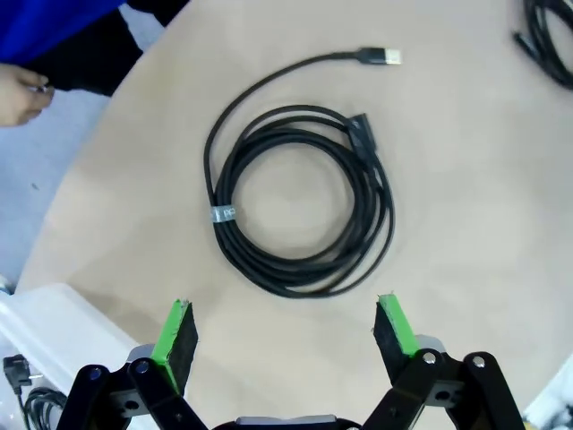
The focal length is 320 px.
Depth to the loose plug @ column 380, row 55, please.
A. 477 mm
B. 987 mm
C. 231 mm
C
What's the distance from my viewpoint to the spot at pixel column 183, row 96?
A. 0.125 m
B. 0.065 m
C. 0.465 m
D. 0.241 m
D
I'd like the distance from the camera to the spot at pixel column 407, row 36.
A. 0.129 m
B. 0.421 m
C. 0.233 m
C
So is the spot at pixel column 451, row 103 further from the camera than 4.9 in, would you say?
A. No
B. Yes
B
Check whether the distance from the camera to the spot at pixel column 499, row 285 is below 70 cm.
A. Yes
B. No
A
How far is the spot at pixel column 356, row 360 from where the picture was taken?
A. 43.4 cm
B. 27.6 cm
B
